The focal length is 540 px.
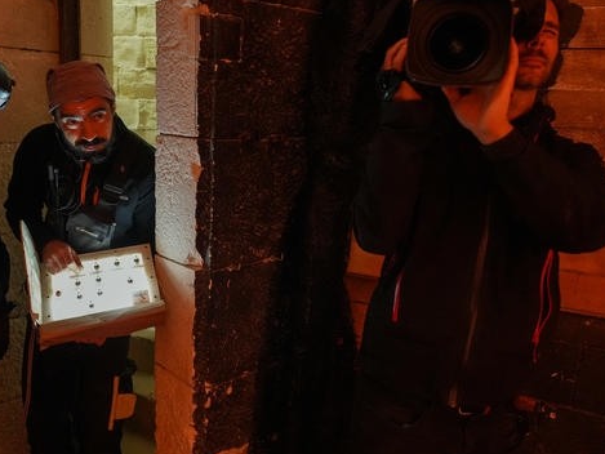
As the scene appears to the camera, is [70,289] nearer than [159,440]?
Yes

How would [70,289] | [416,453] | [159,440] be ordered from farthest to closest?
[159,440], [70,289], [416,453]

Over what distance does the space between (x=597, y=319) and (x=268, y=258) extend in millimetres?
1264

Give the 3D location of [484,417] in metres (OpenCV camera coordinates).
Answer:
(0.50, 0.53, 1.55)

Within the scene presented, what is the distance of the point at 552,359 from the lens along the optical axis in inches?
86.8

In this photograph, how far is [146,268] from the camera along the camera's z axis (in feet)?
6.97

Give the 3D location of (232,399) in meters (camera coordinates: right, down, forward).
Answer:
(-0.30, 0.72, 2.24)

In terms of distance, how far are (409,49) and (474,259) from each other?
571mm

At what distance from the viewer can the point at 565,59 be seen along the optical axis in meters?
2.01

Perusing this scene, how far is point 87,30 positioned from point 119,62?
3.72ft

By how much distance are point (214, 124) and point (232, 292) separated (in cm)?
66

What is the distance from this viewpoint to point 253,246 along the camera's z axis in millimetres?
2146

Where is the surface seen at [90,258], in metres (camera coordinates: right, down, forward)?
(-0.82, 0.12, 2.00)

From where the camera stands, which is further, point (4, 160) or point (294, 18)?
point (4, 160)

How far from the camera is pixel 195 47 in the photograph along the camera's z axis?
1.85 meters

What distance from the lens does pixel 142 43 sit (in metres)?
3.88

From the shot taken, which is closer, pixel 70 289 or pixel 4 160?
pixel 70 289

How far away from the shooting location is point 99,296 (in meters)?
1.98

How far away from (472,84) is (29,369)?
6.85ft

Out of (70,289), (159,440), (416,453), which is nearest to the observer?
(416,453)

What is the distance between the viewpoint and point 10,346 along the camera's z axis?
272 cm

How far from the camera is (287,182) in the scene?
7.24ft

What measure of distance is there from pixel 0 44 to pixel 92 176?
902 mm
